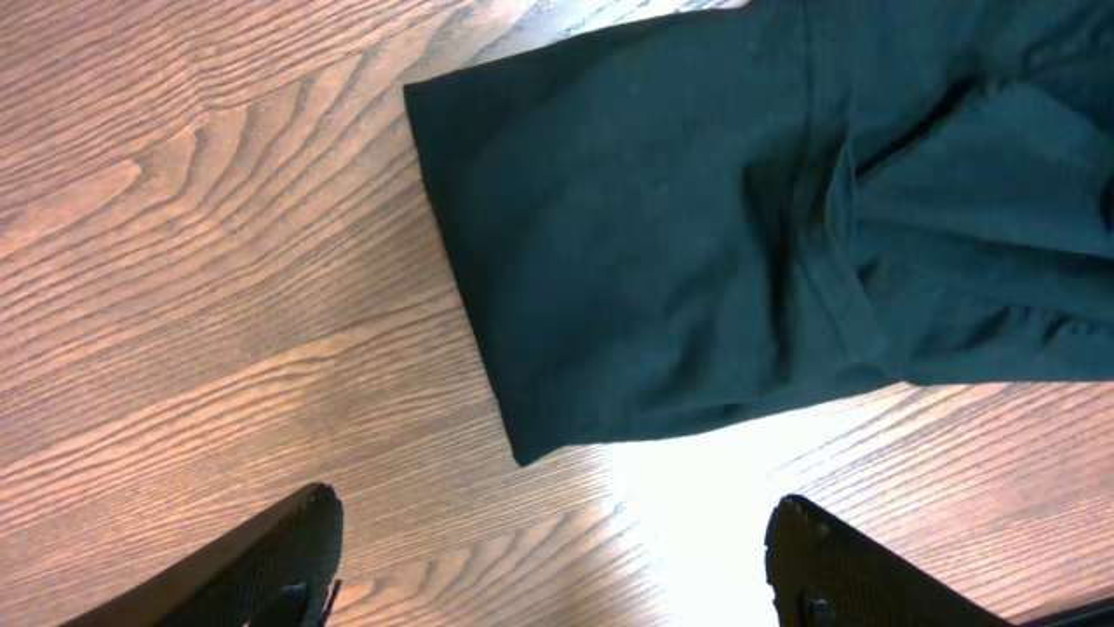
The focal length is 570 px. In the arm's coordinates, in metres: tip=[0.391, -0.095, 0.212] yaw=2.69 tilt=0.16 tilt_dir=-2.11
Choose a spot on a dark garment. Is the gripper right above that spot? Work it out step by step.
Dark garment: pixel (771, 194)
Where the gripper would land: (551, 261)
Error right in the picture ~ 0.110 m
Error up in the picture ~ 0.037 m
Picture right, in the arm's axes = (cos(yaw), sin(yaw)) = (cos(2.69), sin(2.69)) = (-0.900, 0.436)
Picture up, in the arm's axes = (-sin(yaw), cos(yaw)) = (-0.436, -0.900)
Move = error right * picture right + error up * picture up = 0.110 * (-0.900, 0.436) + 0.037 * (-0.436, -0.900) = (-0.115, 0.015) m
Target = tip + move = (0.391, -0.095) + (-0.115, 0.015) = (0.276, -0.080) m
Length of the move = sqrt((-0.115)**2 + 0.015**2) = 0.116 m
Lined up (within 0.02 m)? 0.116 >= 0.02, so no
